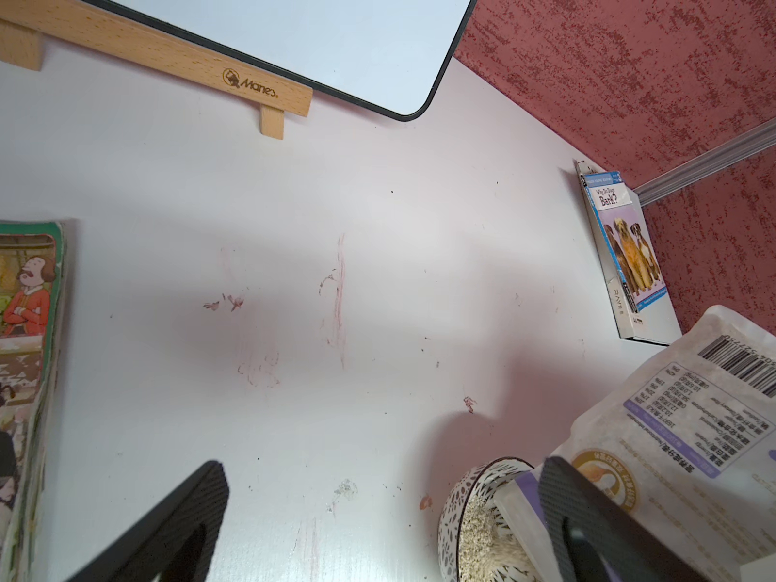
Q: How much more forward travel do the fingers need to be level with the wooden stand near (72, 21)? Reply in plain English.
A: Looking down the gripper's axis, the fingertips are behind the wooden stand near (72, 21) by 6.4 in.
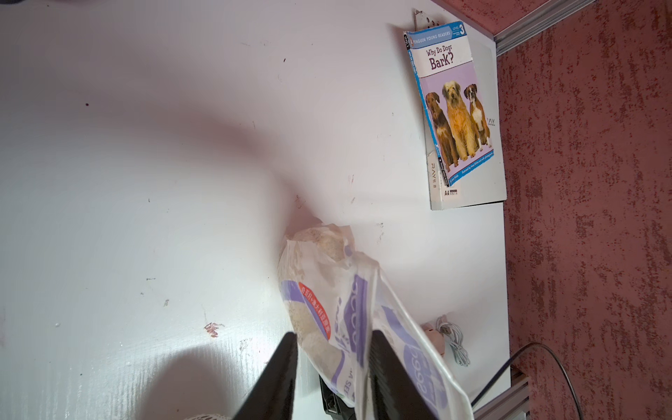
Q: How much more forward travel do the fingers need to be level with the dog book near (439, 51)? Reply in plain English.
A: Looking down the gripper's axis, the fingertips are behind the dog book near (439, 51) by 15.3 in.
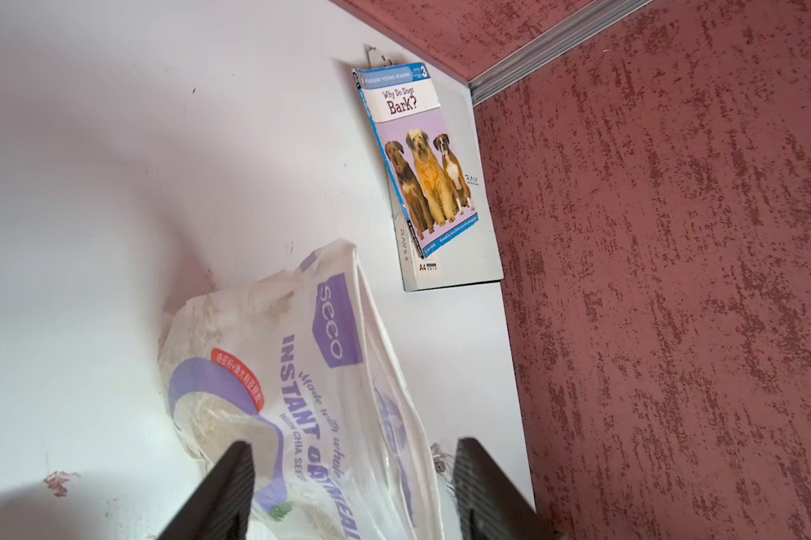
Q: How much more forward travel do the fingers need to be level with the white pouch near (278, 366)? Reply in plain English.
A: Looking down the gripper's axis, the fingertips are behind the white pouch near (278, 366) by 2.5 in.
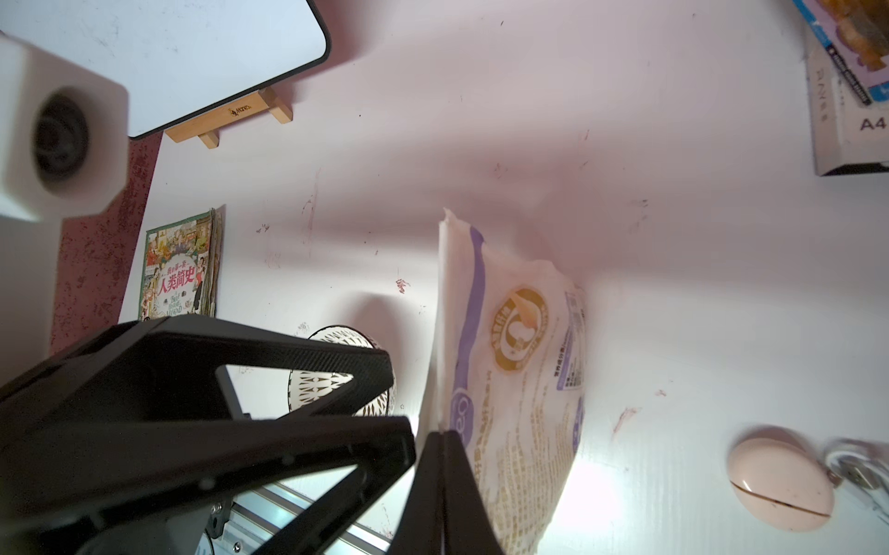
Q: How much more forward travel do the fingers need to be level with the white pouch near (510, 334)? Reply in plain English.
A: Looking down the gripper's axis, the fingertips are behind the white pouch near (510, 334) by 1.6 in.
